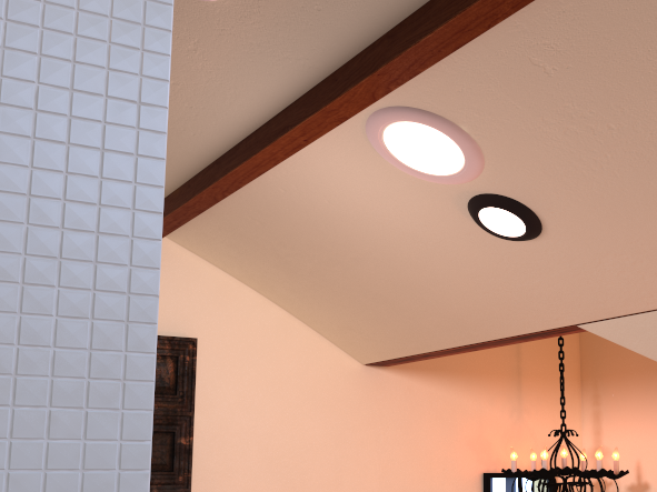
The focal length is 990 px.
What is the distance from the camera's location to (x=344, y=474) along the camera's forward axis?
4468 millimetres

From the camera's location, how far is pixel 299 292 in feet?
13.9

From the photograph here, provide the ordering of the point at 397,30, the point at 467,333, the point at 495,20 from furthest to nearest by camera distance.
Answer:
the point at 467,333 > the point at 397,30 > the point at 495,20

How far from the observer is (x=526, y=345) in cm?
510

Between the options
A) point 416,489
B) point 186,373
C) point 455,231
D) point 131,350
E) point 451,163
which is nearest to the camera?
point 131,350

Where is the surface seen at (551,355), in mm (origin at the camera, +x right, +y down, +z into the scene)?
(1192, 585, 5164)

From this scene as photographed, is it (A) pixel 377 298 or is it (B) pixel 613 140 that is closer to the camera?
(B) pixel 613 140

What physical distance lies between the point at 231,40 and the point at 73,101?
2.21 metres

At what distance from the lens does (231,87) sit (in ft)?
9.84

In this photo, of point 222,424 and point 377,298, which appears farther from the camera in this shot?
point 222,424

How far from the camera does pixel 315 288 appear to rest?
4125mm

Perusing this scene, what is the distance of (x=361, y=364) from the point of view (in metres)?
4.63

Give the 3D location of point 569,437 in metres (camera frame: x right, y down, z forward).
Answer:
(1.28, 1.01, 5.10)

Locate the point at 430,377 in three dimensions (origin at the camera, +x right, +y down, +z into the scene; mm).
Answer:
(501, 643, 4786)

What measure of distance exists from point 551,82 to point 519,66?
87 millimetres

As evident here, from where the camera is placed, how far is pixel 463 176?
9.39 ft

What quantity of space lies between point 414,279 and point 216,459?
4.16 ft

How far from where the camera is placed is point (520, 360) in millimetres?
5062

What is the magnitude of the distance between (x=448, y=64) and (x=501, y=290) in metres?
1.12

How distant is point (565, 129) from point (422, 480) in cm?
259

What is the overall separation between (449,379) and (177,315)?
141 centimetres

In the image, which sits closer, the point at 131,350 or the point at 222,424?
the point at 131,350

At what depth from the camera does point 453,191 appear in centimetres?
298
